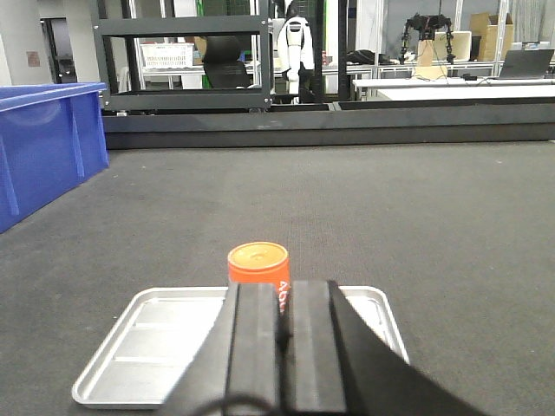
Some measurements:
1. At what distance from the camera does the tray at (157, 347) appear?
about 331 mm
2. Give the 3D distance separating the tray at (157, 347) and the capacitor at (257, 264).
about 103 mm
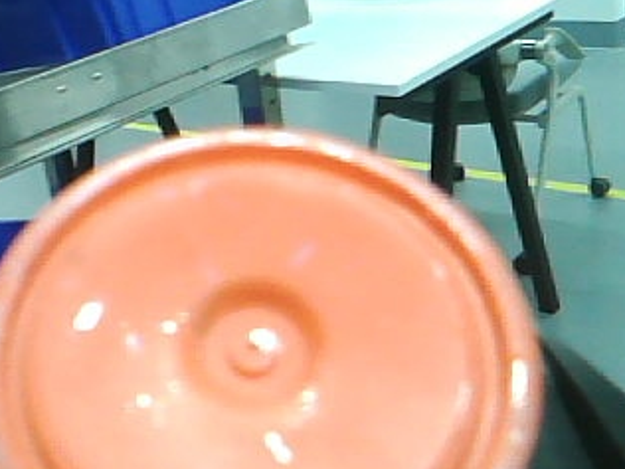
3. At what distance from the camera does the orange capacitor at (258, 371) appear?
about 86 mm
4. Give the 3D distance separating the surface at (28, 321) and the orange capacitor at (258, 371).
about 21 mm
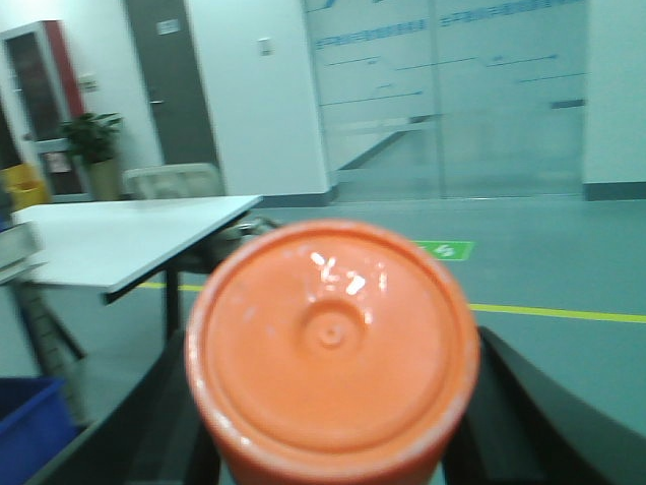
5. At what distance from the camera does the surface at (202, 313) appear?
about 90 mm
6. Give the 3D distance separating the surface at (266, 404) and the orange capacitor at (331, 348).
about 14 mm
